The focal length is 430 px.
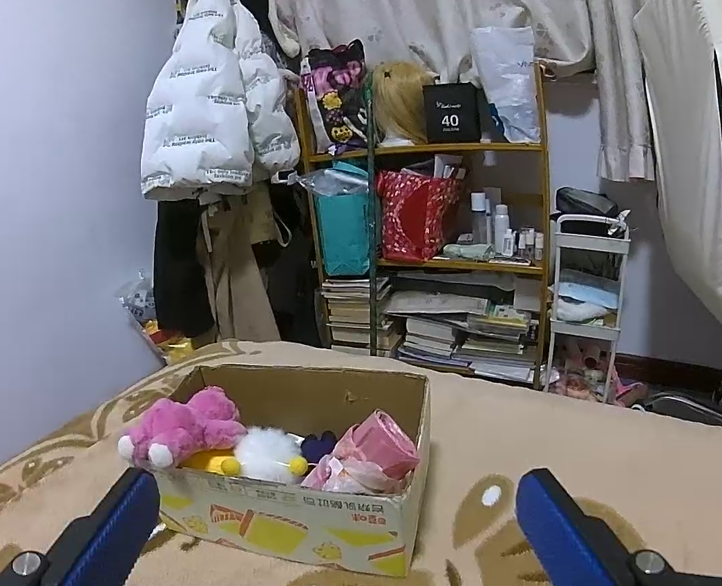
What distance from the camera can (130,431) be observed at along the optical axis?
0.29m

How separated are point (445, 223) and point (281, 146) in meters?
0.51

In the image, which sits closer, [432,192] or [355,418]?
[355,418]

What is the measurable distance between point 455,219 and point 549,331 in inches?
16.62

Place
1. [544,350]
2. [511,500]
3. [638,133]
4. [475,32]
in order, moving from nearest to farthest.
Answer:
[511,500], [638,133], [475,32], [544,350]

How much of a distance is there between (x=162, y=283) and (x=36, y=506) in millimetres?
942

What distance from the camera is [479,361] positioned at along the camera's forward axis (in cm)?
121.7

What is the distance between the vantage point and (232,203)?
1.24 m

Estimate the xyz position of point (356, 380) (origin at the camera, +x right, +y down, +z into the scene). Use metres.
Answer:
(-0.004, 0.081, 0.390)

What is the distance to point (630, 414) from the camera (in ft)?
1.50

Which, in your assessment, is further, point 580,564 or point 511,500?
point 511,500

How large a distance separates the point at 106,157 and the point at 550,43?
4.623ft

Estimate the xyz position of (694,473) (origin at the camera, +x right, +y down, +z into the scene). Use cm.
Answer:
(37.4, 18.1, 33.2)

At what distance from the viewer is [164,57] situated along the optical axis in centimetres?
133.0

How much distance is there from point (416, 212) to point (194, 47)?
0.77m

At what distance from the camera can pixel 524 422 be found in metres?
0.47

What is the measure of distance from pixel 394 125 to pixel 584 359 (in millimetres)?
891

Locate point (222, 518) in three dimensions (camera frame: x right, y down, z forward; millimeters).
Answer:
(-114, 185, 304)

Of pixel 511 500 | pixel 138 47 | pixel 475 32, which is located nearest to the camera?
pixel 511 500

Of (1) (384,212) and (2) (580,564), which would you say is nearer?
(2) (580,564)

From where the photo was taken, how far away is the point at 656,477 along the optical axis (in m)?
0.34

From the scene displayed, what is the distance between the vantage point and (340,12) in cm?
120.5

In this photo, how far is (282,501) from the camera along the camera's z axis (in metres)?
0.27
